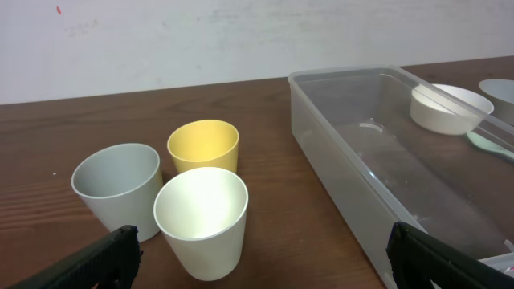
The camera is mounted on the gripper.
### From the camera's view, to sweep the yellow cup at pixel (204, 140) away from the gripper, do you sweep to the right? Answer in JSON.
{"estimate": "no"}

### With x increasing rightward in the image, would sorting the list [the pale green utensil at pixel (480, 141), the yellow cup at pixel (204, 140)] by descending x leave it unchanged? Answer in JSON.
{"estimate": "yes"}

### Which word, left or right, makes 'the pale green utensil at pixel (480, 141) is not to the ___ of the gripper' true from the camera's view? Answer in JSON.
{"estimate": "left"}

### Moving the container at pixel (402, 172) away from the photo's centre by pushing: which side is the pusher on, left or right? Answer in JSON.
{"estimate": "left"}

